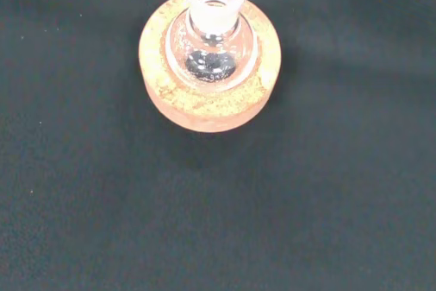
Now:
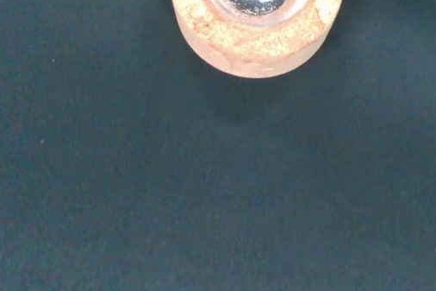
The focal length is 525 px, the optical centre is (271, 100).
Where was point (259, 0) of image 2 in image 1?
[214, 70]
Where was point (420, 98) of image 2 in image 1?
[346, 145]
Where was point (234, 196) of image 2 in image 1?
[195, 232]
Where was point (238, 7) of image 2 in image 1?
[196, 76]
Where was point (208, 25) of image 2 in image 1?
[171, 92]
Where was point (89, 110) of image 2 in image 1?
[71, 163]
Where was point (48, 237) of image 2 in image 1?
[37, 272]
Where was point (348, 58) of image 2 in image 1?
[288, 114]
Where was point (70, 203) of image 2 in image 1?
[56, 243]
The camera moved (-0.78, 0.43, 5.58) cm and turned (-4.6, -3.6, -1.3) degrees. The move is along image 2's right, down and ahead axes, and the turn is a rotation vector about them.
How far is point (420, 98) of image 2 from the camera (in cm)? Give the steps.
In image 1: (346, 145)
Lens distortion: small
Without the rotation = (346, 145) rotated by (4.6, 3.6, 1.3) degrees = (379, 105)
Disparity in x = 379 - 420 = -41 px
Pixels from centre = 379 - 271 = 108 px
Depth = (focal length * move right - pixels from centre * move ahead) / disparity = (525 * (-0.78) - 108 * 5.58) / (-41) = (-409.5 - 602.64) / (-41) = -1012.14 / (-41) = 24.7 cm
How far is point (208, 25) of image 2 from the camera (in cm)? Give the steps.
In image 1: (171, 92)
Lens distortion: small
Without the rotation = (171, 92) rotated by (4.6, 3.6, 1.3) degrees = (205, 48)
Disparity in y = 48 - 25 = 23 px
Pixels from centre = 48 - 100 = -52 px
Depth = (focal length * move down - pixels from centre * move ahead) / disparity = (525 * 0.43 - (-52) * 5.58) / 23 = (225.75 - (-290.16)) / 23 = 515.91 / 23 = 22.4 cm
